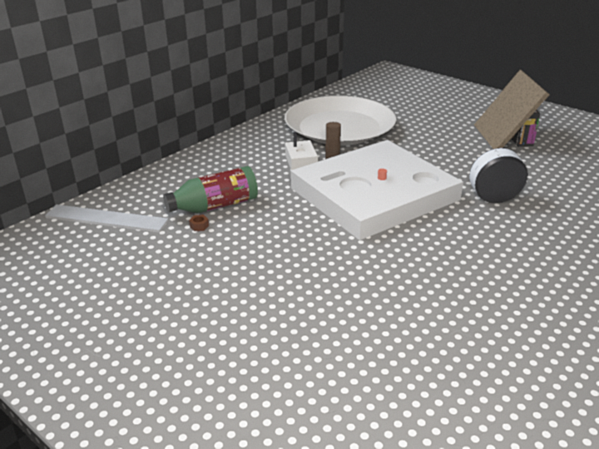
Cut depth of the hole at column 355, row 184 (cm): 0.6 cm
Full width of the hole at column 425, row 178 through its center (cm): 4.2 cm
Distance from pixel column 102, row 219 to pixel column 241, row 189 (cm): 21.9 cm
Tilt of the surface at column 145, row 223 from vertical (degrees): 89 degrees
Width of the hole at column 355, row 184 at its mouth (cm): 5.1 cm
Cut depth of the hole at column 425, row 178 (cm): 1.0 cm
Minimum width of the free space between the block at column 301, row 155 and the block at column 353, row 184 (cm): 3.3 cm
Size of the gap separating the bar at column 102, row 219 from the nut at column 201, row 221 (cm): 3.9 cm
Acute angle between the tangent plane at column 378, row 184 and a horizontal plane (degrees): 1 degree
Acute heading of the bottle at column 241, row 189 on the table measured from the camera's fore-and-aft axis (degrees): 63 degrees
